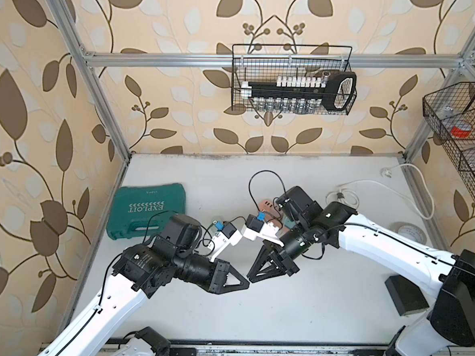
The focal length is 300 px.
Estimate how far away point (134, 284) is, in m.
0.475
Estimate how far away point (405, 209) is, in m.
1.056
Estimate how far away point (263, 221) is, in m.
0.636
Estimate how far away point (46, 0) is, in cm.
79.3
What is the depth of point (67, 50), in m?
0.898
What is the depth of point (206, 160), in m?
1.218
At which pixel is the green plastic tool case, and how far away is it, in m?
(132, 212), 0.995 m
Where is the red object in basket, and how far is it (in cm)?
(457, 131), 81.7 cm
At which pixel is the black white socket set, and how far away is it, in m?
(334, 90), 0.855 m
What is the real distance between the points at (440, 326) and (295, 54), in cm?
80.1
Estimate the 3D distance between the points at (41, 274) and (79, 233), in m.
0.193
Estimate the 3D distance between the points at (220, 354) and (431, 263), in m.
0.570
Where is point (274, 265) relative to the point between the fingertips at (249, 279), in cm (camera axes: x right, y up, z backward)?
5.4, 3.3, 1.3
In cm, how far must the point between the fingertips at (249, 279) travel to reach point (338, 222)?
23.8
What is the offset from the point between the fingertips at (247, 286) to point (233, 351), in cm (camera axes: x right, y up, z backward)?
-3.8, -21.8, -13.2
